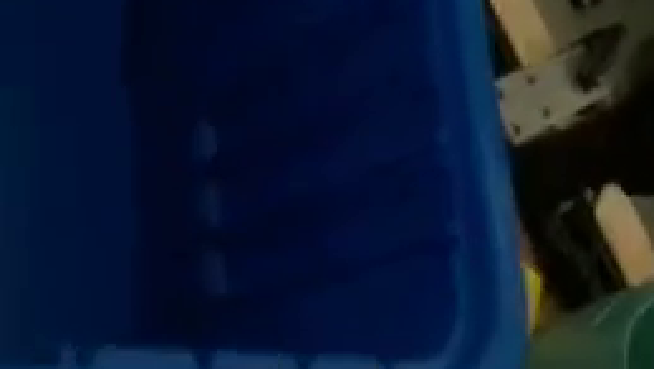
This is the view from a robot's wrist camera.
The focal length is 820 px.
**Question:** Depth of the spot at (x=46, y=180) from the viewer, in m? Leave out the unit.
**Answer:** 0.386

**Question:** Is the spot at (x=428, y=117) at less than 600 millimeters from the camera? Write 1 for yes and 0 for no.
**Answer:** 1

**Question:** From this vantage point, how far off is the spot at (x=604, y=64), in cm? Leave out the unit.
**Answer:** 66.6

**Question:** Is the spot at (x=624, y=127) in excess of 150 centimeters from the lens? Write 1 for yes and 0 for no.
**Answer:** 0

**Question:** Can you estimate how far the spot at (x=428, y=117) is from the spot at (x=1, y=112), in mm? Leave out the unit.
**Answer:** 207

